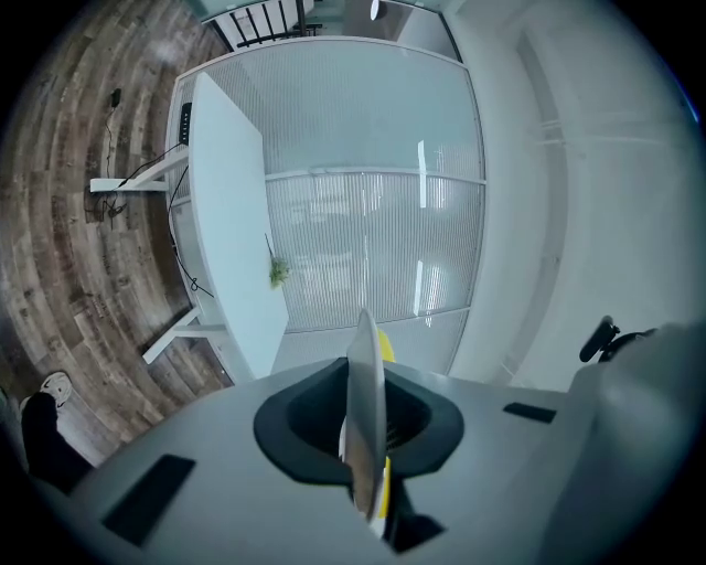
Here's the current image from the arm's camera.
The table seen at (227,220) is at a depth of 477 millimeters.
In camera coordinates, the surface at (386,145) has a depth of 835 millimeters.
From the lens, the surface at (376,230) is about 1028 millimeters away.
